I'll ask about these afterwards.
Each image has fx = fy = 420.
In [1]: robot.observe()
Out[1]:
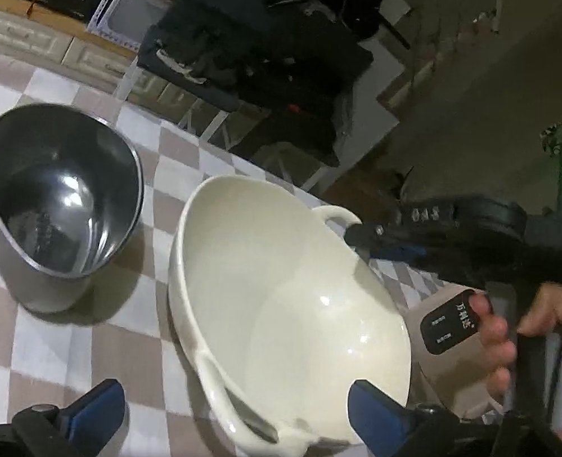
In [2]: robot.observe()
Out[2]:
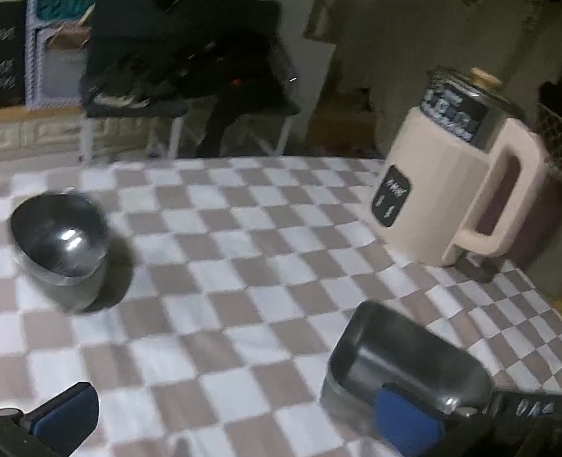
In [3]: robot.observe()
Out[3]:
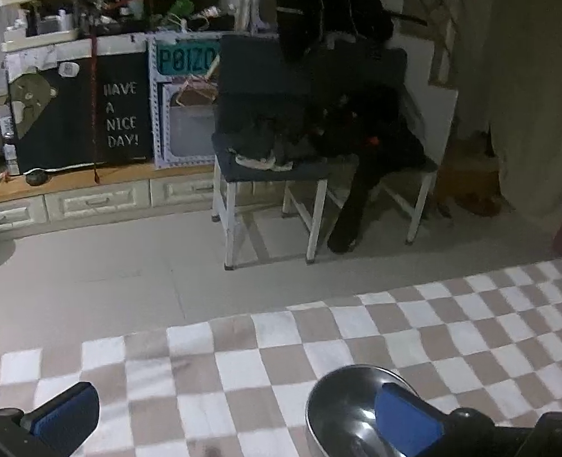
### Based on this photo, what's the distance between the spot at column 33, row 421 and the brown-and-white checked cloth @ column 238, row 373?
9.5 inches

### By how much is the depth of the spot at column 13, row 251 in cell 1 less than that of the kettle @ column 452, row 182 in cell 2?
10.8 inches

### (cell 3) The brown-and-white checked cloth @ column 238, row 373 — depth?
12.2 inches

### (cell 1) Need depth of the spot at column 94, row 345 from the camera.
6.8 inches

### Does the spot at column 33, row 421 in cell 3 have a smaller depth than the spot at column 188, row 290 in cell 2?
Yes

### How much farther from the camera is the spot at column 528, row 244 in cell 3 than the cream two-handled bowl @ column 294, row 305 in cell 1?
71.9 inches

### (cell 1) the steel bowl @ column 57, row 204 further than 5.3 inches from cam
Yes

